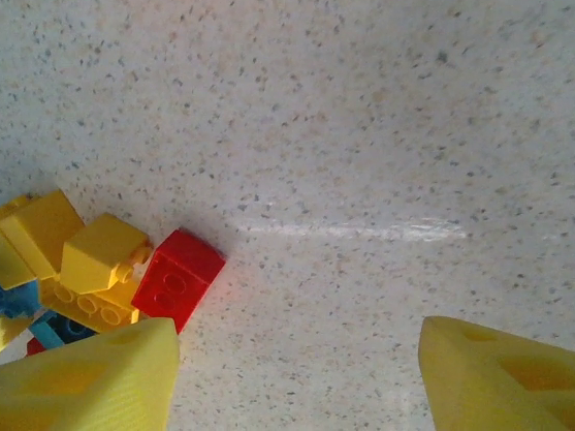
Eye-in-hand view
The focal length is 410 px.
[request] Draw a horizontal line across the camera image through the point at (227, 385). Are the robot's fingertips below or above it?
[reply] above
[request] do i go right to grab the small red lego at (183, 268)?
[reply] no
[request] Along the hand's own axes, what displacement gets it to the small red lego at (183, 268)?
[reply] 5.4 cm left, 4.9 cm down, 8.9 cm forward
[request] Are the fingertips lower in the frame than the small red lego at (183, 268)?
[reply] yes
